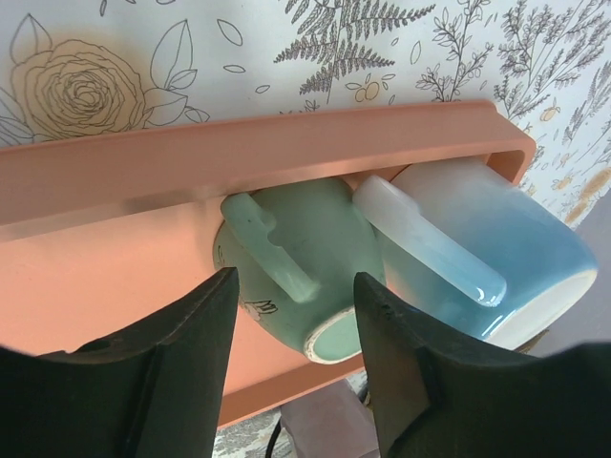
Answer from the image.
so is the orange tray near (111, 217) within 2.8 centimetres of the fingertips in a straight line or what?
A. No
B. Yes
A
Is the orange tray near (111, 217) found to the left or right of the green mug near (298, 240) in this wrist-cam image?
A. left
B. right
A
